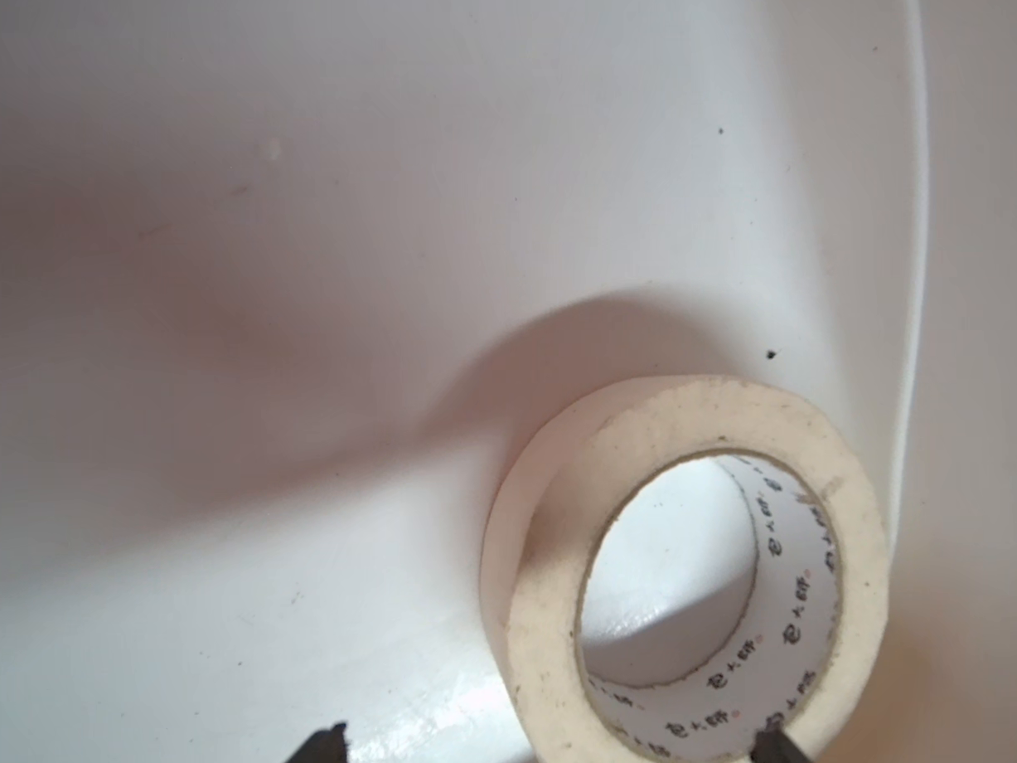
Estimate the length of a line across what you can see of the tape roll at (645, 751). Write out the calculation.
Actual span ≈ 11.1 cm
Edge pixels: (500, 667), (881, 521)
Span in pixels = √((881 − 500)² + (667 − 521)²) = 408 px
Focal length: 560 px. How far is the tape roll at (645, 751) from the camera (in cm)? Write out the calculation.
Depth = focal length × actual span / span in pixels = 560 × 11.1 / 408 = 15.2 cm
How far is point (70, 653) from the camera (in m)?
0.136
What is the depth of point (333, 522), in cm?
15.0
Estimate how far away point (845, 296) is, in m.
0.176
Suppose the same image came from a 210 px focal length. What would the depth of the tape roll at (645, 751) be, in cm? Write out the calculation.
Depth = focal length × actual span / span in pixels = 210 × 11.1 / 408 = 5.7 cm
